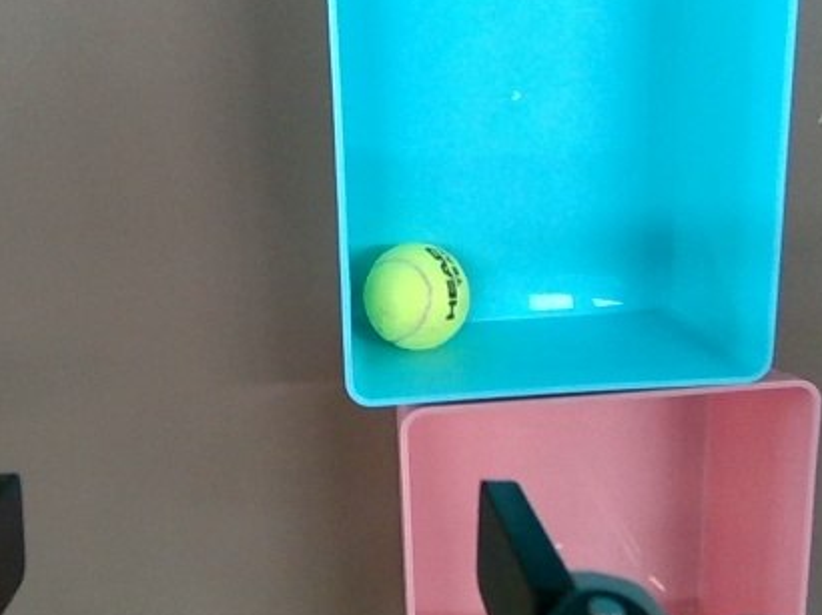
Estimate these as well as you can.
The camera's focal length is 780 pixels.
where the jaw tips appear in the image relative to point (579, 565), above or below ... above
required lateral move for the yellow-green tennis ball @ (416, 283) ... right
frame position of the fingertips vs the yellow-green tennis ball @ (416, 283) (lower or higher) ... lower
